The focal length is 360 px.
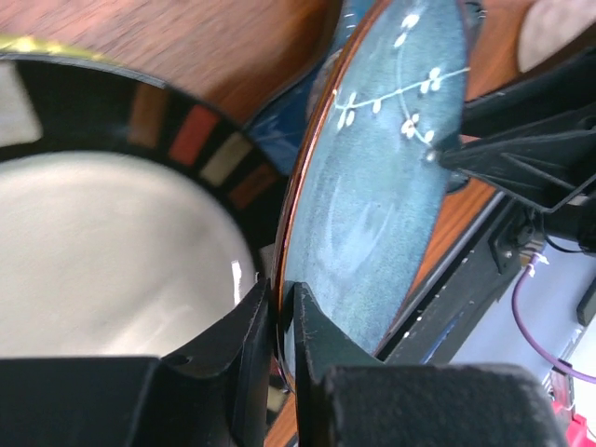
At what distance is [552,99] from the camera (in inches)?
9.28

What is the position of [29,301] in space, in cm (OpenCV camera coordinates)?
(-10.9, 3.0, 14.3)

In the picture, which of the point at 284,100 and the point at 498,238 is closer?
the point at 284,100

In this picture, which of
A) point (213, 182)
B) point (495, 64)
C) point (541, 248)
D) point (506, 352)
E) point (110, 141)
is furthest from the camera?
point (506, 352)

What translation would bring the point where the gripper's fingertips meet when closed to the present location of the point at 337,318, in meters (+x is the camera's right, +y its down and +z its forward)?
(0.027, 0.026, 0.051)

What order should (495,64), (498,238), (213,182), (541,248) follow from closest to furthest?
(213,182) → (495,64) → (498,238) → (541,248)

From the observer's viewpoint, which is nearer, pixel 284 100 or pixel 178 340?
pixel 178 340

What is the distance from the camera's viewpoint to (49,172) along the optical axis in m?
0.134

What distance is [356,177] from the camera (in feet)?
0.588

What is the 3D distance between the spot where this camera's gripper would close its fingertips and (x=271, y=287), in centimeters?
2.3

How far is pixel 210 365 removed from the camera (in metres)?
0.067

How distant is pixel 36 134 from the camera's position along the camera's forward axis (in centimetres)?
12.6

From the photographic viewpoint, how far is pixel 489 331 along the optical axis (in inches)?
20.19

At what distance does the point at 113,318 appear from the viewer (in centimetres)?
16.4

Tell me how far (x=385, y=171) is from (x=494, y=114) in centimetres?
11.2

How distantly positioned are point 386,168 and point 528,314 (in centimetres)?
53.2

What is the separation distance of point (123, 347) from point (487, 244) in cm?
41.8

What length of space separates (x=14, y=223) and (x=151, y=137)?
2.33 inches

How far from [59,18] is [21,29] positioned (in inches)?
0.60

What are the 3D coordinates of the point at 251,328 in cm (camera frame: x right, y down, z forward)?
(-1.3, 2.6, 9.4)

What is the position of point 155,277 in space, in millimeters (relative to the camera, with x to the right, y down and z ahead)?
(-70, 24, 171)

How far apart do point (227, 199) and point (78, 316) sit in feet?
0.270

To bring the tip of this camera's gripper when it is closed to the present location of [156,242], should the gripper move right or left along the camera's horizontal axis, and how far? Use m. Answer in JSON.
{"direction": "left", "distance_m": 0.060}

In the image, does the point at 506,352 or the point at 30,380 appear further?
the point at 506,352

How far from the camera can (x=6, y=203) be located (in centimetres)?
13.0

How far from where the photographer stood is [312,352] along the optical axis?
7.7cm

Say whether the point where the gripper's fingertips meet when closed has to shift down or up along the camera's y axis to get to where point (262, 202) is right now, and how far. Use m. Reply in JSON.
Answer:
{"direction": "up", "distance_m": 0.037}
